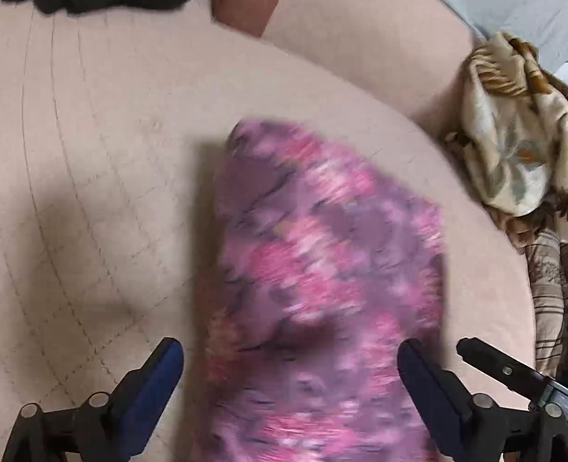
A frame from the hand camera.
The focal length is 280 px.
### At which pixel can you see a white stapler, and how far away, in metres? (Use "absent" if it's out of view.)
absent

### Work out which of the spot at x=211, y=22 and the spot at x=113, y=183 is closer to the camera.
the spot at x=113, y=183

### Compute the depth of the spot at x=323, y=133 in camera coordinates.
about 0.30 meters

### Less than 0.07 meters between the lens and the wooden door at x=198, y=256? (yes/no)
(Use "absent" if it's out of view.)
absent

